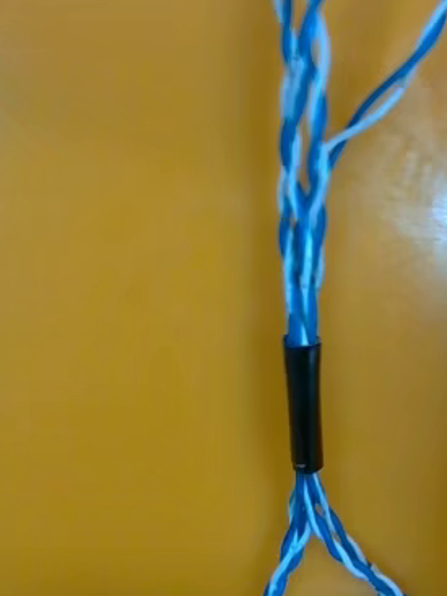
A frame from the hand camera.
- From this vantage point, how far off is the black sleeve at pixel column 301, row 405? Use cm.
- 9.5 cm
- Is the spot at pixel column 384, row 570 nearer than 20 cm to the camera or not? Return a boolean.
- True
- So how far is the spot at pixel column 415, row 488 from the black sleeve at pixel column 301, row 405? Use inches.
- 1.0 in
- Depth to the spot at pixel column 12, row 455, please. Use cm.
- 9.7 cm
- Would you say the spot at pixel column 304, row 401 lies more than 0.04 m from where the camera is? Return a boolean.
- True
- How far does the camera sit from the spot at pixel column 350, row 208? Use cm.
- 9.7 cm
